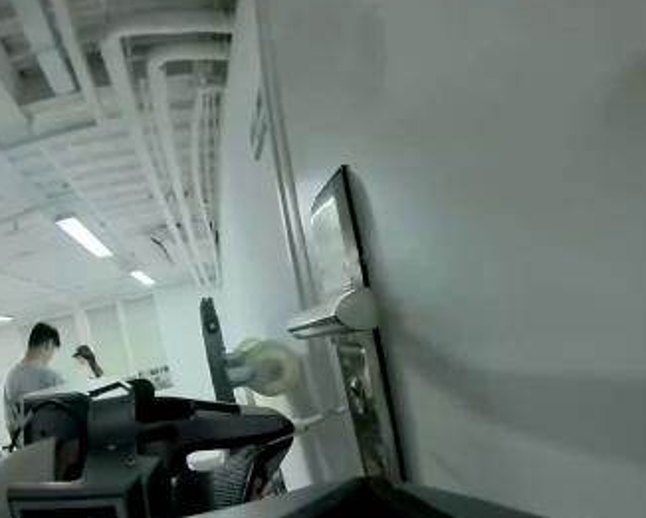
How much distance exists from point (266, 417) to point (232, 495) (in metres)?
0.059

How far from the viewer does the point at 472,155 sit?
13.5 centimetres

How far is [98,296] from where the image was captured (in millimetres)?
4694

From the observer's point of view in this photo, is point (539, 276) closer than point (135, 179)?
Yes

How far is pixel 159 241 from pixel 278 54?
11.552 ft

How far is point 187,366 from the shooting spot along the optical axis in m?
4.674

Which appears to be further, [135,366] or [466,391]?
[135,366]

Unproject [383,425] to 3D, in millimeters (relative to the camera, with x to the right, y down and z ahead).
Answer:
(49, 142, 225)

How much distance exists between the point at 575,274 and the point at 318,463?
769 mm

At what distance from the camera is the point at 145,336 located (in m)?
4.750

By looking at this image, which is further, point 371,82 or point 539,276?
point 371,82

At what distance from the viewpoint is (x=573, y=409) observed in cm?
8.6

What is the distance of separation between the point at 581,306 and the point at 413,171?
123mm

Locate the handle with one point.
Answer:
[335,316]

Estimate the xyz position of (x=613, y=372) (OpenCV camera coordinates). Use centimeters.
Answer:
(10.5, 3.6, 7.2)

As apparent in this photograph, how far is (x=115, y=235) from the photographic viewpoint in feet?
10.058

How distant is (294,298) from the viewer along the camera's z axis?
22.88 inches

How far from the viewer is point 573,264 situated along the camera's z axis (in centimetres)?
9.1
